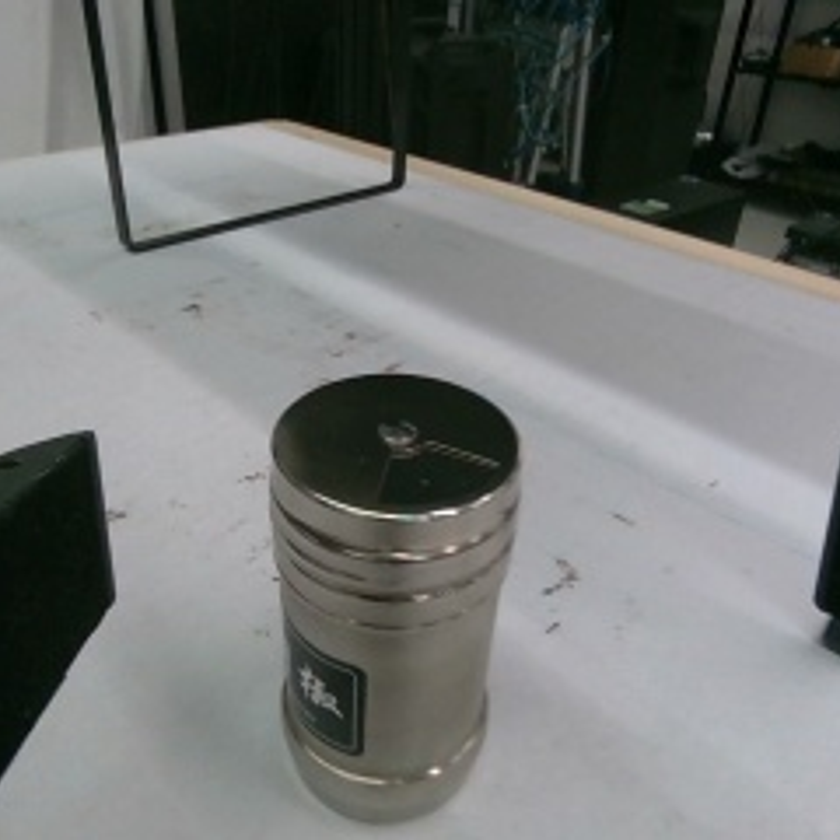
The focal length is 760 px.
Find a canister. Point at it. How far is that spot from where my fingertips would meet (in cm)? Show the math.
Where the fingertips would meet: at (451, 462), depth ≈ 11.2 cm
Canister: at (393, 593), depth ≈ 11.4 cm
Forward = object depth - fingertip depth = 11.4 - 11.2 = 0.2 cm
Right of the fingertips ≈ -0.8 cm
Down from the fingertips ≈ 2.0 cm
Straight-line distance = √(forward² + right² + down²) = √(0.2² + (-0.8)² + 2.0²) = 2.2 cm
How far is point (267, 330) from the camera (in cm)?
32.8
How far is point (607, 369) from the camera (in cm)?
31.0
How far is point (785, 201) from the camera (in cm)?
282.6
